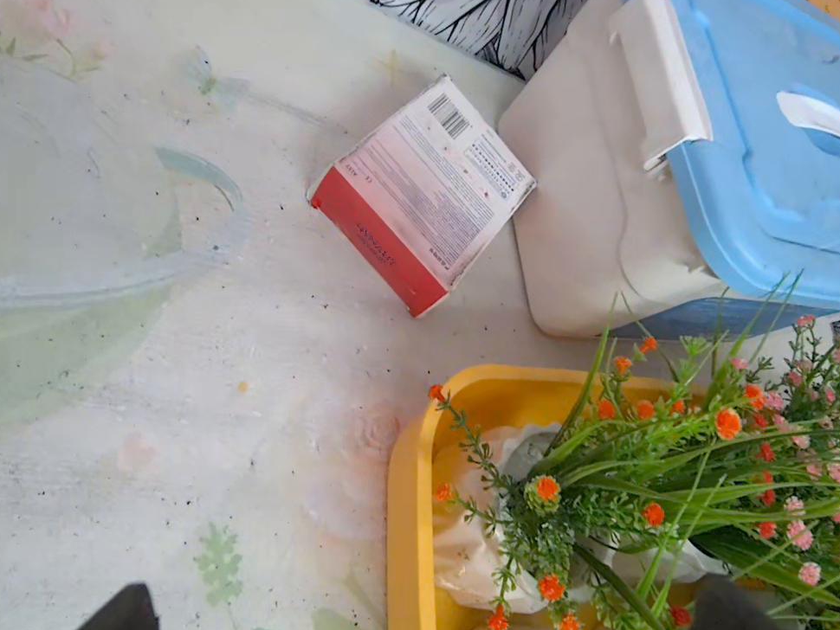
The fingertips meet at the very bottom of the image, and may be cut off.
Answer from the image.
Q1. How big is the sideways gap from the hand to the small red-and-white carton seen at (425, 192), and which way? (Unit: cm)
A1. left 0.5cm

Q2. Say whether the potted gypsophila seen at (806, 470) is less than 10cm from the pincer tips.
Options: No | Yes
A2. No

Q3. Left of the end effector or right of it, where's the blue lid seen at (829, 214)?
Options: right | left
A3. right

Q4. Along the direction of approach, how far does the blue lid seen at (829, 214) lie ahead of the tips?
Options: 27.2cm | 9.4cm | 16.0cm
A4. 27.2cm

Q5. How far must I push the gripper forward so the fingertips line up with the small red-and-white carton seen at (425, 192)?
Options: 236.3cm | 119.2cm | 60.2cm | 30.4cm
A5. 30.4cm

